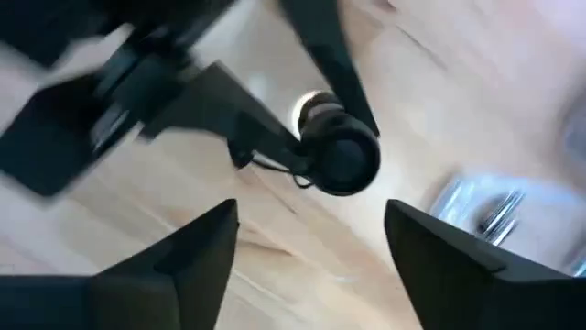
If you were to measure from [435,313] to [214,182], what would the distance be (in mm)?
202

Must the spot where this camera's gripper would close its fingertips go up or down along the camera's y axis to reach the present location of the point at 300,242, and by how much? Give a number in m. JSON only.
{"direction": "down", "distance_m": 0.046}

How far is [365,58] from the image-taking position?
0.201 m

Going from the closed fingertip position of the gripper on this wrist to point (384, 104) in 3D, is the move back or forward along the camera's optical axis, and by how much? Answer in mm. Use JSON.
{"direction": "forward", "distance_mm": 99}

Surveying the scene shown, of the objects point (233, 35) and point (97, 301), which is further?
point (233, 35)

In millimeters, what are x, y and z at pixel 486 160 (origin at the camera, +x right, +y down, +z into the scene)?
(135, -3, 206)

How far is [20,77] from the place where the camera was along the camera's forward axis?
25.4 centimetres

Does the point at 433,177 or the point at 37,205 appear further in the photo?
the point at 37,205

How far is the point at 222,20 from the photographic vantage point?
0.210m

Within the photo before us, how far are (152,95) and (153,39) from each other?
21mm

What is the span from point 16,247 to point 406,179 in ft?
1.319

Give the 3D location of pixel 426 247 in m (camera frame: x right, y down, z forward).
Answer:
(0.036, 0.022, 0.081)

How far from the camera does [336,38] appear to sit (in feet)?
0.400

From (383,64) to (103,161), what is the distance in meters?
0.249

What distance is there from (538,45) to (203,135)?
0.774ft

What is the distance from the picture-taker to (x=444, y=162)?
212 millimetres

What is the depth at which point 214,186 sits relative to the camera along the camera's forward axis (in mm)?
251

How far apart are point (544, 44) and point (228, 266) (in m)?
0.222

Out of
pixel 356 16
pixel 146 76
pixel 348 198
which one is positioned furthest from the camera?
pixel 348 198

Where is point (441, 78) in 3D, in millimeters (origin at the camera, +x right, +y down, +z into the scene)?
(99, -58, 197)

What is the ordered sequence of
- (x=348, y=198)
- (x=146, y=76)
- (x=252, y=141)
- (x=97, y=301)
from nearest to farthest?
(x=97, y=301)
(x=146, y=76)
(x=252, y=141)
(x=348, y=198)

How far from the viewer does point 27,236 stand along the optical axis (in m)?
0.309

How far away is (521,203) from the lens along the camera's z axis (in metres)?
0.210

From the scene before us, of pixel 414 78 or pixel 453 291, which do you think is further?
pixel 414 78

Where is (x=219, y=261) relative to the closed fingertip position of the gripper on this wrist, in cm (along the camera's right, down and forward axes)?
(-3.1, 0.8, -2.5)

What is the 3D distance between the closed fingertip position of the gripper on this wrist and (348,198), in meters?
0.127

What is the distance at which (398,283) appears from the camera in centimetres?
24.7
